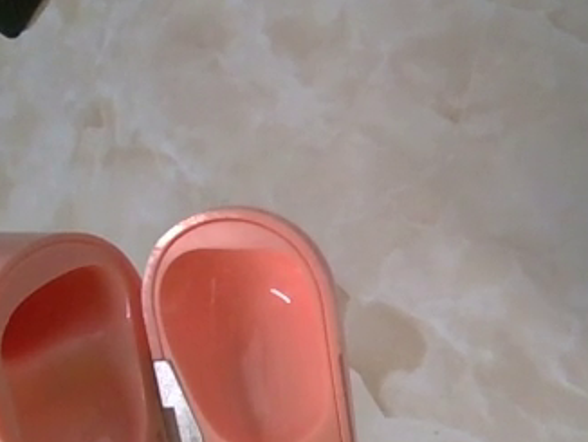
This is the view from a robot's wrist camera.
[request] Report the point-to-point distance between the lid at x=251, y=358 and the pink charging case at x=22, y=412. [cm]
[reply] 2.5 centimeters
[request] What is the direct line distance between pixel x=80, y=414 and pixel x=437, y=85 in cm?
[reply] 18.0 centimeters
[request] Distance of the pink charging case at x=22, y=412 from the lens in cm?
[reply] 7.8 centimeters
[request] Estimate how far pixel x=372, y=390 lies from pixel x=388, y=78 in the physical scene. [cm]
[reply] 10.5 centimeters
[request] Looking at this photo, what's the depth of pixel x=49, y=87 in cm?
[reply] 31.1 centimeters
[request] What's nearer the camera in this picture, the lid at x=251, y=358 or pixel x=372, y=390?
[reply] The lid at x=251, y=358
[request] Distance of pixel x=80, y=414 from the lens in cm?
[reply] 8.3 centimeters
